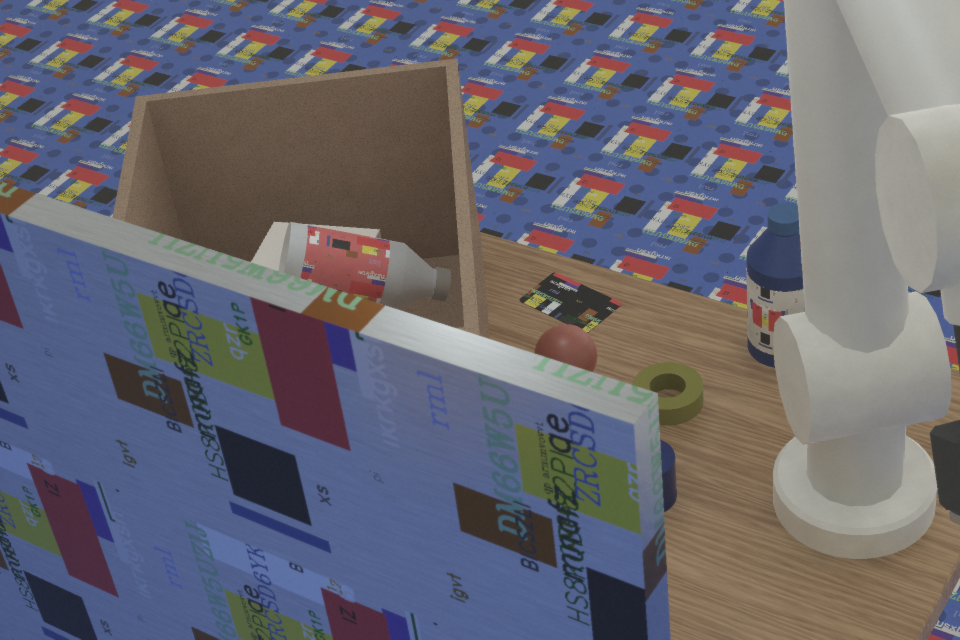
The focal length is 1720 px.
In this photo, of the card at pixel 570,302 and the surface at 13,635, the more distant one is the card at pixel 570,302.
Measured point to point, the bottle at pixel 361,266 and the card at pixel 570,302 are 0.23 m apart.
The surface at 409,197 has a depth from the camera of 1.67 m.
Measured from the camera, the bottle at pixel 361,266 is 1.52 m away.
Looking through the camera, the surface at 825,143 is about 1.21 m away.
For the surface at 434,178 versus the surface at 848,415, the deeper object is the surface at 434,178.
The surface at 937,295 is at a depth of 2.79 m.
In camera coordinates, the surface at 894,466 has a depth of 1.34 m.
